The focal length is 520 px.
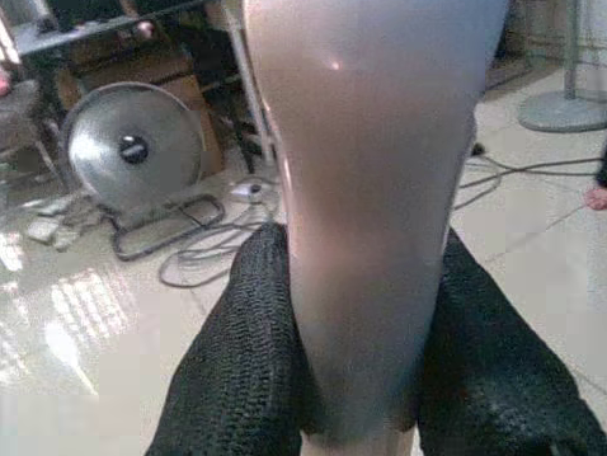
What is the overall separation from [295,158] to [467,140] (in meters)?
0.02

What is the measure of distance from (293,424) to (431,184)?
31 mm

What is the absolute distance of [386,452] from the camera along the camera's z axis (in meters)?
0.08

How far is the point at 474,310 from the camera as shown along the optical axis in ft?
0.23

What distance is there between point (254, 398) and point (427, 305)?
0.02 metres

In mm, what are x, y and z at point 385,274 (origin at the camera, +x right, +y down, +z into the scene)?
(9, 5, 59)

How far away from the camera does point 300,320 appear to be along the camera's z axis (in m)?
0.07

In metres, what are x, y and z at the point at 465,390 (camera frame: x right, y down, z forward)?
(0.019, 0.019, 0.062)

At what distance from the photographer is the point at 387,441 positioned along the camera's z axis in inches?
3.10

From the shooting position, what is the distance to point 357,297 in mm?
61

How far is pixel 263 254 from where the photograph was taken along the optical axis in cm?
7.2

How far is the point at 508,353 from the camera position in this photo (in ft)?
0.21

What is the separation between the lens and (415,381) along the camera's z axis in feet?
0.23

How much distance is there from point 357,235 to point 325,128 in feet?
0.04

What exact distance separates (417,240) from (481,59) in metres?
0.02

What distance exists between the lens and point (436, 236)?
60mm

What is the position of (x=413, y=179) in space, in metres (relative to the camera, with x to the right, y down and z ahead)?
(0.012, -0.005, 0.056)
